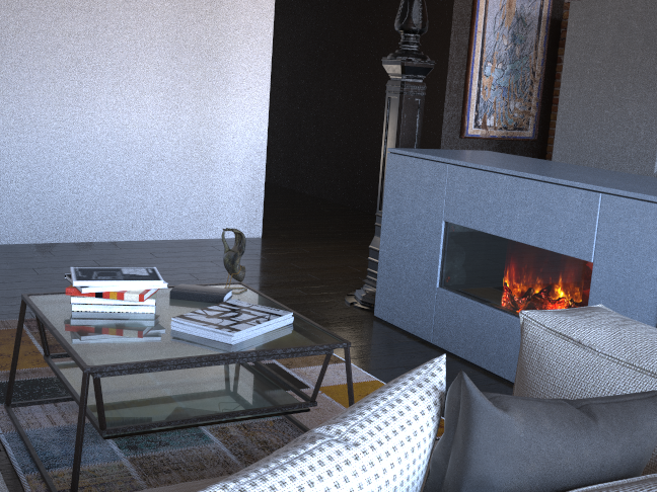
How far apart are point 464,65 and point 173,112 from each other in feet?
7.88

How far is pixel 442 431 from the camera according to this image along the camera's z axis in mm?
3004

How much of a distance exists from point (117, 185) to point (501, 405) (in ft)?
16.3

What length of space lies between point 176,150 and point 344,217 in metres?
2.05

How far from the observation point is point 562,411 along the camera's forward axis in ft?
4.06

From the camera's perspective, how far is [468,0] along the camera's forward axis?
6908 millimetres

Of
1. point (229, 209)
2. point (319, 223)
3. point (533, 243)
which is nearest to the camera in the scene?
point (533, 243)

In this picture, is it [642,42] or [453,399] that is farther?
[642,42]

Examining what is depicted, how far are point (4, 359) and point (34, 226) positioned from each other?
237 cm

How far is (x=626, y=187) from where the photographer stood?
3.14 m

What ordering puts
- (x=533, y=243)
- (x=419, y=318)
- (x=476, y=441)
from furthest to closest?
(x=419, y=318)
(x=533, y=243)
(x=476, y=441)

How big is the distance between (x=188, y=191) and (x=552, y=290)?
10.8ft

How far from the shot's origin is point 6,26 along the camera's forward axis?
17.5ft

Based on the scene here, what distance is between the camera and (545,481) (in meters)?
1.19

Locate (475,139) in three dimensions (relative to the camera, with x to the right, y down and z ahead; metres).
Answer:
(1.17, -0.86, 7.20)

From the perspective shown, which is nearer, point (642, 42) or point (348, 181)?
point (642, 42)

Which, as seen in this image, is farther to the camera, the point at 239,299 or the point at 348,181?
the point at 348,181

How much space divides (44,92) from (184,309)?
3209 mm

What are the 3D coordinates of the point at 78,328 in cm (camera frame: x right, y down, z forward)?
(-70, 23, 251)

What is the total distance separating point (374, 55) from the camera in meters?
7.84

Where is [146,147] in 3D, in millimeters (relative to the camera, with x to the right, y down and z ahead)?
(-1189, -646, 5885)

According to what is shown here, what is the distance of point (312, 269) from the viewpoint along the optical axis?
545 cm

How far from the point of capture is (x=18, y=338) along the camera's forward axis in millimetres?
2853
